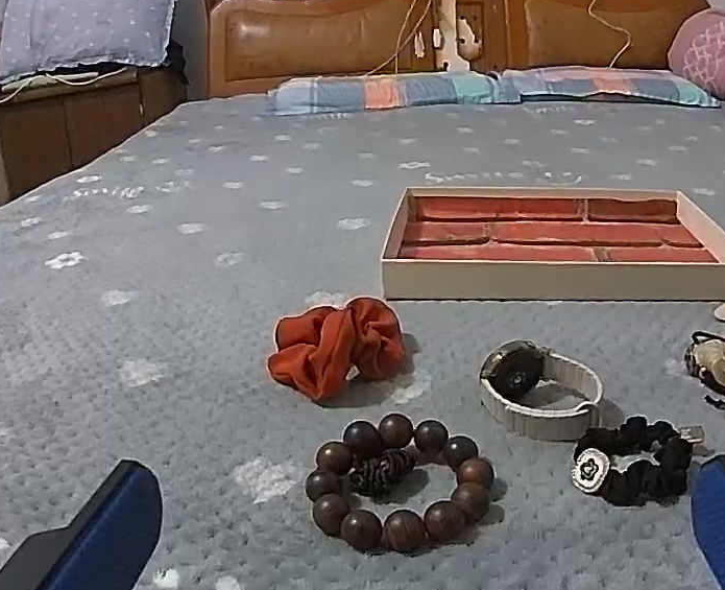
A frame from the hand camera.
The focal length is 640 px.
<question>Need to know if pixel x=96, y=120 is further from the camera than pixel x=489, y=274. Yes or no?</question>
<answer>yes</answer>
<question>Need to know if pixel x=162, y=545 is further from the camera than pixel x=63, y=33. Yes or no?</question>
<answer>no</answer>
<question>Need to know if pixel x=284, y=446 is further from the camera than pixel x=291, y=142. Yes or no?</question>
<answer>no</answer>
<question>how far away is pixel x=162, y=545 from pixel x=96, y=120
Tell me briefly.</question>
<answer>Close to 191.6 cm.</answer>
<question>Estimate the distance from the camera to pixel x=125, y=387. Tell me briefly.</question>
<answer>Maybe 42.8 cm.</answer>
